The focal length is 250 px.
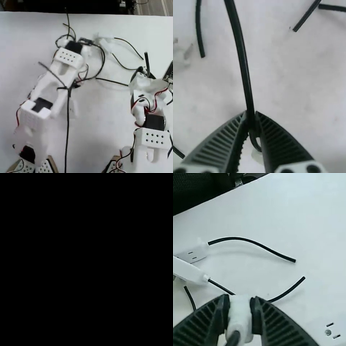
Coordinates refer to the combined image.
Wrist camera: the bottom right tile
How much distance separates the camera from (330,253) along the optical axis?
299 mm

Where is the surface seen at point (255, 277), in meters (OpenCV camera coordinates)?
(-0.005, 0.023, 0.307)

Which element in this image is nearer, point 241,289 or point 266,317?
point 266,317

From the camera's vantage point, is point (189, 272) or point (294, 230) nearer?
point (189, 272)

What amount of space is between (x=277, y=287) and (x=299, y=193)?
162mm

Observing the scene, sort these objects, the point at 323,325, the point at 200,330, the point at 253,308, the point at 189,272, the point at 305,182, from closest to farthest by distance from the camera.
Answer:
the point at 200,330 → the point at 253,308 → the point at 323,325 → the point at 189,272 → the point at 305,182

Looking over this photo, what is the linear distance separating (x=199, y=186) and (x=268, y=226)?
12.66 inches

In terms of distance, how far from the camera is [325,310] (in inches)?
10.18

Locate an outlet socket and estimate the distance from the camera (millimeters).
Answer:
[335, 332], 229 millimeters

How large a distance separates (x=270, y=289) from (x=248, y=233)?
0.334 feet

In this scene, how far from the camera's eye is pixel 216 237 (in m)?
0.37

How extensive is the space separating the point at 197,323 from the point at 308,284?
195mm

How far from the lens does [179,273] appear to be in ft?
0.95

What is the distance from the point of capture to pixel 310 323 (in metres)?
0.25

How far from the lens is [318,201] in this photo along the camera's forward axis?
35.5cm

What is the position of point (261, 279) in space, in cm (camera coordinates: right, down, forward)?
(0.2, 2.5, 30.3)

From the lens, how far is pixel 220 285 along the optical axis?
302 mm

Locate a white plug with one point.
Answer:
(240,325)

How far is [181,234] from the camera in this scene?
0.39 metres
